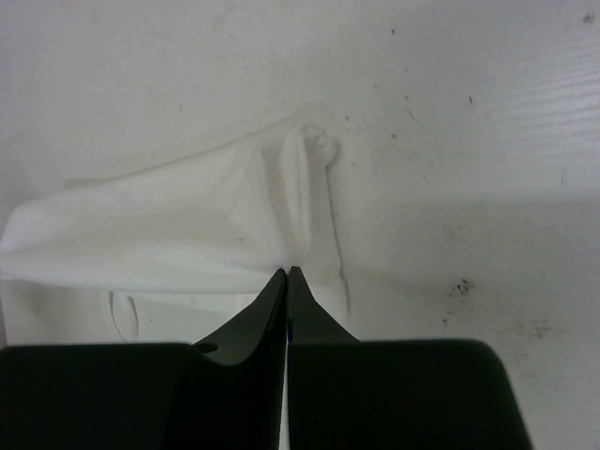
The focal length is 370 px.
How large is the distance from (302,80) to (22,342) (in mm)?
623

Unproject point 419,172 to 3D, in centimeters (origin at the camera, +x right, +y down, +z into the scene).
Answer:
(5.3, -2.5, 16.7)

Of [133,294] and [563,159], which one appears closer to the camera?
[563,159]

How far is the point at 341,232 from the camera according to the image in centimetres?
19.6

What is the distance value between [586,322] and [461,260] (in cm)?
4.9

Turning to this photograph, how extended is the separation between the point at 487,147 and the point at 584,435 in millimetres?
118

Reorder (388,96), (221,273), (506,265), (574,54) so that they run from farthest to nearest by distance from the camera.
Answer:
(221,273), (388,96), (506,265), (574,54)

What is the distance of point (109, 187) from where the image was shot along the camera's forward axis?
29.3 centimetres

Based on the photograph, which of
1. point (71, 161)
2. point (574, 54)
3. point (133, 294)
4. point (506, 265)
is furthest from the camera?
point (71, 161)

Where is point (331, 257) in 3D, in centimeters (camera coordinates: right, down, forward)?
(1.6, 1.6, 19.9)

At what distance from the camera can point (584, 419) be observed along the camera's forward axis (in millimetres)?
141

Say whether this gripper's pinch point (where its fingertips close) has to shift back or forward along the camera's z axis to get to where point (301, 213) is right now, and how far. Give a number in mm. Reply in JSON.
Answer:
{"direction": "forward", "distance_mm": 52}

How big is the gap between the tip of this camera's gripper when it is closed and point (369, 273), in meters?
0.056

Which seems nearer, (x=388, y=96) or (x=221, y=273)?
(x=388, y=96)

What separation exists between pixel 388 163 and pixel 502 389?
6.02 inches

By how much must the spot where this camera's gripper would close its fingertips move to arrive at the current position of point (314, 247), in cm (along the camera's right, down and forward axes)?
(1.2, -0.9, 5.2)

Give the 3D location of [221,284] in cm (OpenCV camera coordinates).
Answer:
(-5.0, 3.5, 23.0)

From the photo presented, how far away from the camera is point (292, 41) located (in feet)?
0.654

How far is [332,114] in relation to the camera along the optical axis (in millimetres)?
190

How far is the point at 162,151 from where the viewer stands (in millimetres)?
283

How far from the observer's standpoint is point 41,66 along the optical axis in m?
0.399

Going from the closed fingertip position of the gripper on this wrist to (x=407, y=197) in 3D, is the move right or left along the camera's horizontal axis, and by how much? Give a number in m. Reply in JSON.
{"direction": "right", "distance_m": 0.054}

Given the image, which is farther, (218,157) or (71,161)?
(71,161)

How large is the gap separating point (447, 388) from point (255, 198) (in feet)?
0.637

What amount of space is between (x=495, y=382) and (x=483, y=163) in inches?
5.47

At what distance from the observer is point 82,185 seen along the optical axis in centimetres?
37.2

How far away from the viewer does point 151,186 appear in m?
0.272
